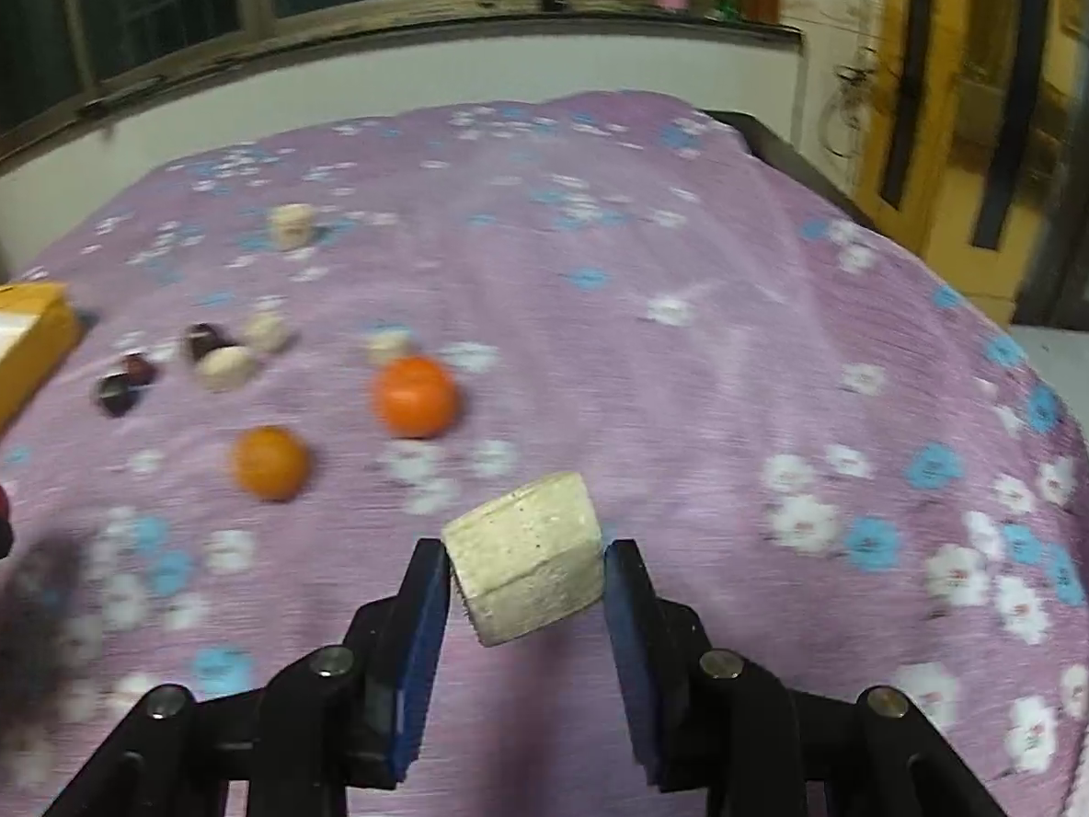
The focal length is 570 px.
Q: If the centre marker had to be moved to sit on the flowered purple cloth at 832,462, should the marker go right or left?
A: Right
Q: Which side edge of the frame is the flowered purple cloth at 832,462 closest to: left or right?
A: Right
